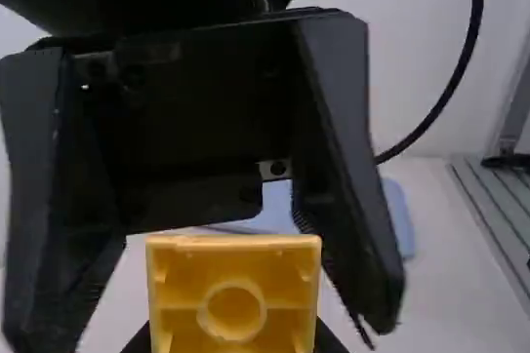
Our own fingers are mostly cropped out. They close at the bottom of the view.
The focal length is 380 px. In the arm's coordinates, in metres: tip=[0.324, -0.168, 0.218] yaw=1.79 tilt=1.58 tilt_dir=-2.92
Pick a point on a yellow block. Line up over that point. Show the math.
Yellow block: pixel (233, 297)
Spot straight below the gripper: below the image
Offset right in the image ≈ 0.001 m
Offset up in the image ≈ -0.014 m (measured in the arm's xy plane; from this camera angle, the point appears above the landing spot)
Image right, in the arm's axes = (cos(yaw), sin(yaw)) = (cos(1.79), sin(1.79)) = (-0.217, 0.976)
Image up, in the arm's axes = (-sin(yaw), cos(yaw)) = (-0.976, -0.217)
Move = offset right × image right + offset up × image up = 0.001 × (-0.217, 0.976) + (-0.014) × (-0.976, -0.217) = (0.013, 0.004) m
Goal = tip + move = (0.324, -0.168) + (0.013, 0.004) = (0.337, -0.164) m
Distance to move = √(0.013² + 0.004²) = 0.014 m
Lined up before moving (within 0.02 m)? 0.014 < 0.02, so yes
